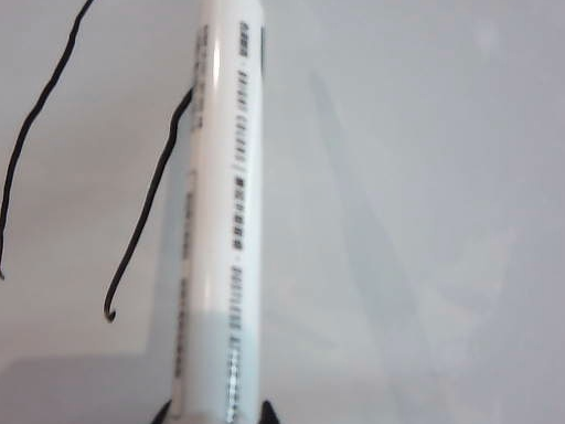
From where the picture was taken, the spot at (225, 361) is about 7.9 cm away.
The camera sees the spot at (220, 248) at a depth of 8.3 cm.
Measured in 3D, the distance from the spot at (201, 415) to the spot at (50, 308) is 14.1 cm.
